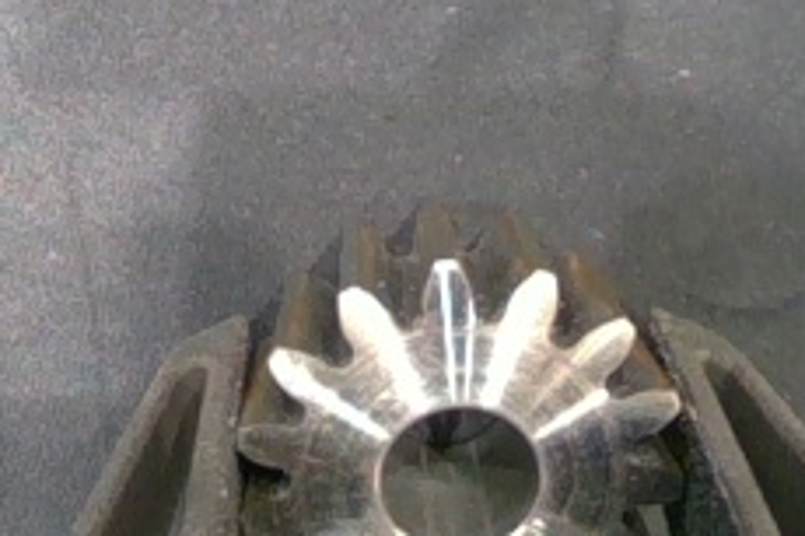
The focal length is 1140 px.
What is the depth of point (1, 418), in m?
0.129
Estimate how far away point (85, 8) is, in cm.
11.2
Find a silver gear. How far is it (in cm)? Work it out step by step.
Location: (460, 373)
Opposite edges: (258, 433), (624, 491)
Size in pixels = sqrt((624 - 258)**2 + (491 - 433)**2) = 371 px
True size ~ 3.5 cm
Depth = focal length * true size / size in pixels = 1140 * 3.5 / 371 = 10.8 cm
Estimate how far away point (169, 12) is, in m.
0.112
